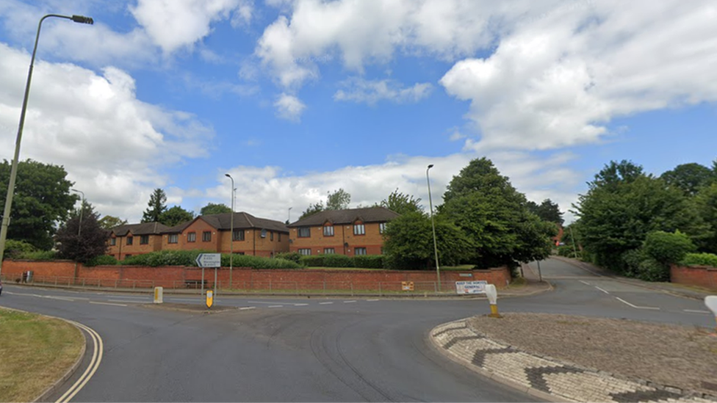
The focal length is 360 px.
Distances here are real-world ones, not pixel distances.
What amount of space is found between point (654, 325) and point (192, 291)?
32758mm

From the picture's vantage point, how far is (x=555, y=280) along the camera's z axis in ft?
142

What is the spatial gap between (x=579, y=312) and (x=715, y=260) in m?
20.9

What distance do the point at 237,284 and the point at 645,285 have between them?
37345mm

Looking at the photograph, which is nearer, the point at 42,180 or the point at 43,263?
the point at 43,263

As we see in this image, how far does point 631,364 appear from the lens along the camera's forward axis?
744cm

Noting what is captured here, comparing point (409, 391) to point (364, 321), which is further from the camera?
point (364, 321)

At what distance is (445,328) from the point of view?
12406 millimetres

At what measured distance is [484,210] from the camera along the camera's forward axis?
3619 cm

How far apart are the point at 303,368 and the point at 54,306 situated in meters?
20.4

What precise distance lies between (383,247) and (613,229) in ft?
91.0

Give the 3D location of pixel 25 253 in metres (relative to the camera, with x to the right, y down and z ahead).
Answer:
(-41.32, 6.47, 44.16)

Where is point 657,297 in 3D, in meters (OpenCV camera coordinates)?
(20.74, 6.68, 24.72)

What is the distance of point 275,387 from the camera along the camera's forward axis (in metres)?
7.14

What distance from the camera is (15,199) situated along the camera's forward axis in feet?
167

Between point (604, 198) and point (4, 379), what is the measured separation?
50.6m

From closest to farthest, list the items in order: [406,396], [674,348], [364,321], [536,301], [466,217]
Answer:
[406,396] → [674,348] → [364,321] → [536,301] → [466,217]

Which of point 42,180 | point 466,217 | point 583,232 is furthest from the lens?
point 42,180

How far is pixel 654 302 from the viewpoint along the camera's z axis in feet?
73.0

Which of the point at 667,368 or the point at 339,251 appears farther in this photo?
the point at 339,251

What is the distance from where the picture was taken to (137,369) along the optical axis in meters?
8.48

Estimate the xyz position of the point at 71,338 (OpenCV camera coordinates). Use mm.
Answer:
(-9318, 4438, 11562)

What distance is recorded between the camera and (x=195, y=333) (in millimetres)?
12875
